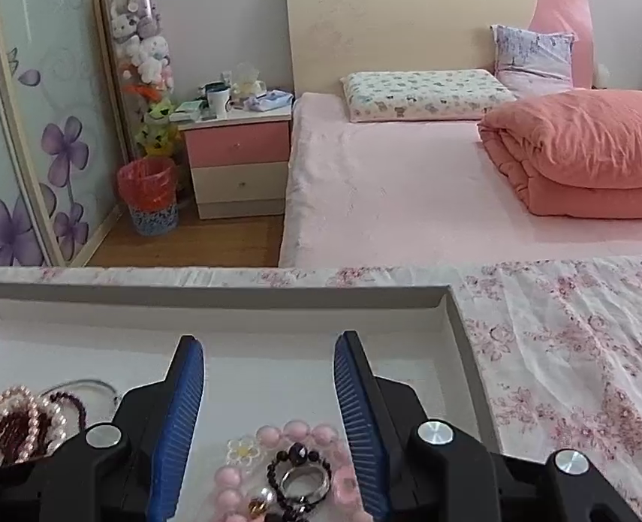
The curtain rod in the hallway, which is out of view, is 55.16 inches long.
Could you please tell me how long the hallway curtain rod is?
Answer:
55.16 inches
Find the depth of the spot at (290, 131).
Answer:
about 1.81 metres
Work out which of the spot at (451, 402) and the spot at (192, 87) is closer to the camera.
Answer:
the spot at (451, 402)
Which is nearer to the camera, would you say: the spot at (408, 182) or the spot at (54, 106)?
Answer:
the spot at (408, 182)
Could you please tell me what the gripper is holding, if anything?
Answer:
Nothing; its jaws are open.
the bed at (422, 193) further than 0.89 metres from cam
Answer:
yes
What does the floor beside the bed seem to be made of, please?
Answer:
It seems to be made of wood or a wood-look laminate.
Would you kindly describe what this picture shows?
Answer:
An open black and blue gripper is over a pale tray of beaded jewelry on a floral cloth, with a pink bed, a nightstand and a waste bin in the bedroom behind.
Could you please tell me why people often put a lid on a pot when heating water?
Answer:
A lid traps heat and steam, so the water boils sooner and uses less energy.
